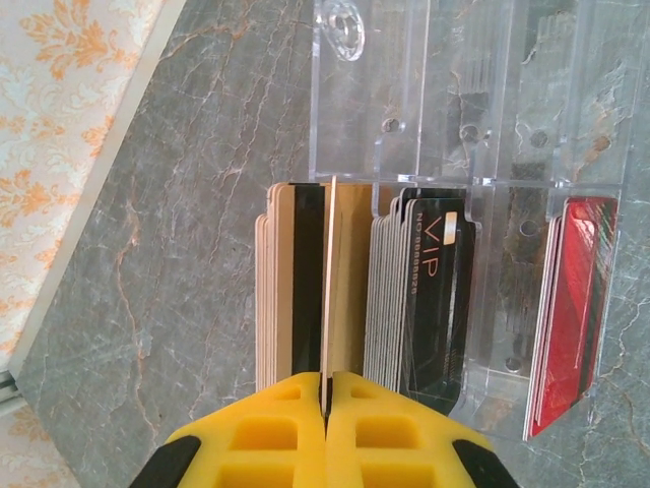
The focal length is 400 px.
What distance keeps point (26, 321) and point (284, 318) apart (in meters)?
0.433

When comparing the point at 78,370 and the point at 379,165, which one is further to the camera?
the point at 78,370

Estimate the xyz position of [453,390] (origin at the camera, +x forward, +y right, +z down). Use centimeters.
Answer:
(14.9, 5.0, 5.5)

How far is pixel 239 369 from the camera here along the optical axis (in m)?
0.284

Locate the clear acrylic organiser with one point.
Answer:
(447, 122)

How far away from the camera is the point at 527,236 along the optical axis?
0.623 ft

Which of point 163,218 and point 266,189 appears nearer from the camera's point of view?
point 266,189

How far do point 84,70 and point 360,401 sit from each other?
319mm

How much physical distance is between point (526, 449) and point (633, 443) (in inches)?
1.78

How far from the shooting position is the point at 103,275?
342mm

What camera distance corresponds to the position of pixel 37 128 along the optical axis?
0.964 feet

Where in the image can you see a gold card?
(331,264)

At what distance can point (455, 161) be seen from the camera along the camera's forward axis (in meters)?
0.200

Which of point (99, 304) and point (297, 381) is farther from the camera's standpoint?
point (99, 304)

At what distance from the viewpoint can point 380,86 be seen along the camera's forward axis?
21.3 centimetres

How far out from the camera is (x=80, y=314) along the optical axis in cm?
36.5

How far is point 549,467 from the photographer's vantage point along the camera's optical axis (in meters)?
0.198

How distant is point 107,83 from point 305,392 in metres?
0.319

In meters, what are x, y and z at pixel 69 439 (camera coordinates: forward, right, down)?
(0.400, -0.254, 0.197)
